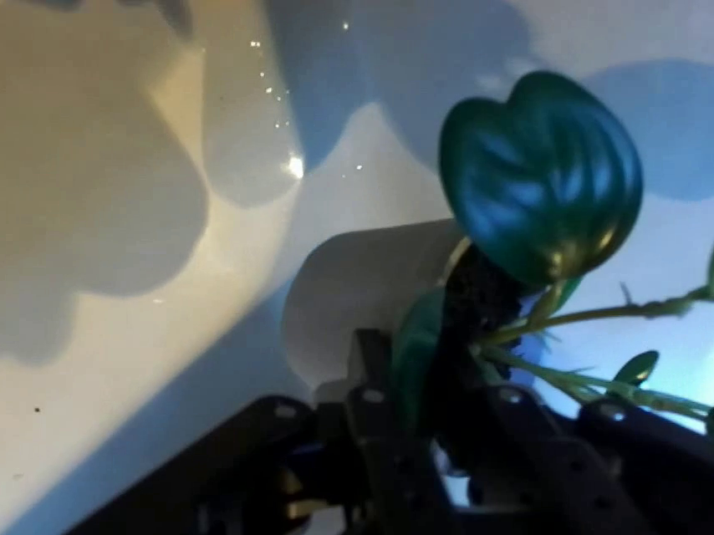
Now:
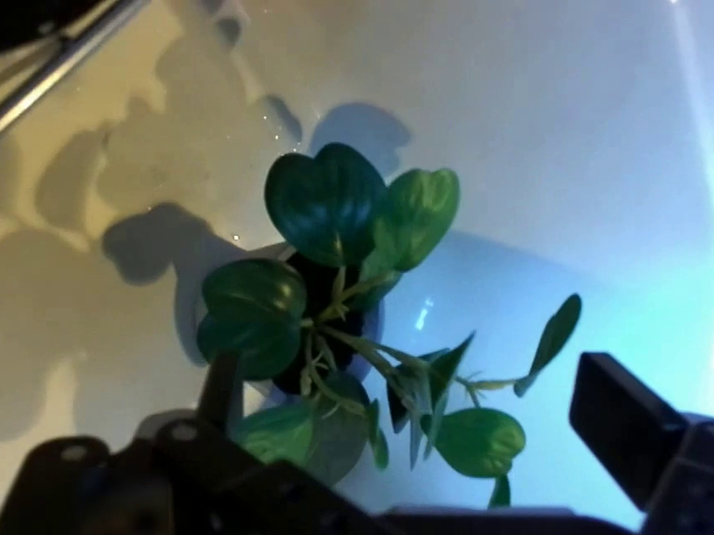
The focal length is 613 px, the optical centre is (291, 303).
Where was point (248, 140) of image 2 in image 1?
[231, 70]
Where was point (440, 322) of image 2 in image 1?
hidden
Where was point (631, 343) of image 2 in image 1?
hidden
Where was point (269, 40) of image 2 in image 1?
out of view
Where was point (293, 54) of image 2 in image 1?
out of view
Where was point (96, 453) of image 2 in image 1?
on the gripper
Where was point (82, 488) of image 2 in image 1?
on the gripper
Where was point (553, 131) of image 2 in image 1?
hidden
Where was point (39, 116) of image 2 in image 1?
out of view
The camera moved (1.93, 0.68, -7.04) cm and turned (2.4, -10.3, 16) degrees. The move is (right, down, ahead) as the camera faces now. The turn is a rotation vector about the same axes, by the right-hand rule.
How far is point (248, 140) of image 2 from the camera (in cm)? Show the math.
Same point in image 1: (231, 70)
Lens distortion: small
Without the rotation = (231, 70) rotated by (-2.4, 10.3, -16) degrees = (283, 111)
Parallax in x = 283 - 248 = 35 px
Pixels from centre = 283 - 291 = -8 px
Depth = (focal length * move right - pixels from centre * move ahead) / parallax = (613 * 1.93 - (-8) * (-7.04)) / 35 = (1183.09 - 56.32) / 35 = 1126.77 / 35 = 32.2 cm
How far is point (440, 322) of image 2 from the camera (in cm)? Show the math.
Same point in image 1: hidden, so can't triangulate
Depth: about 39.8 cm
